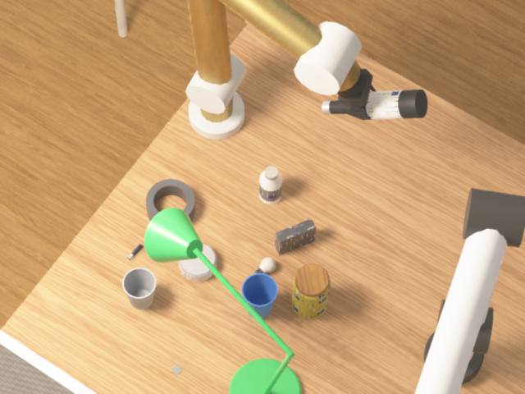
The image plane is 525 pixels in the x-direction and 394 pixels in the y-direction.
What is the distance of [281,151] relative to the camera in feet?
11.512

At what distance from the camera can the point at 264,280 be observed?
3275 millimetres

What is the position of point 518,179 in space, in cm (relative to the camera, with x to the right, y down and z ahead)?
(59.6, -4.1, 348.7)

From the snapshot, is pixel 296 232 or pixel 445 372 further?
pixel 296 232

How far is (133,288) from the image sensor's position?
332.3 cm

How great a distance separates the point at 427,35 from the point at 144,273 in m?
1.560

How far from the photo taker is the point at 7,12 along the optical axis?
4.494 metres

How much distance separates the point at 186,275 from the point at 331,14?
1.433m

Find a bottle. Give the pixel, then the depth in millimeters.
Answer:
(271, 185), 3372 millimeters

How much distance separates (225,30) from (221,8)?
84mm

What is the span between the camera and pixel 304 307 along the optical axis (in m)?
3.259

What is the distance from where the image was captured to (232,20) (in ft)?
14.752

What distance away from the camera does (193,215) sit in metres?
3.412

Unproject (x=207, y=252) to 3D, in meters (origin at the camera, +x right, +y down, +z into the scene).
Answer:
(-0.124, 0.124, 3.348)

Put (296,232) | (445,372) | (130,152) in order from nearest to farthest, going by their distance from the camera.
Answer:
(445,372) < (296,232) < (130,152)

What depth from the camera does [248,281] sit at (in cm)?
326.4

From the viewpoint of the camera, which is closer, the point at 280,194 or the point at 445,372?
the point at 445,372

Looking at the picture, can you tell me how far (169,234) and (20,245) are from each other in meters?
1.322

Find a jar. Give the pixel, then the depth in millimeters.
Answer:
(311, 290), 3203 millimeters
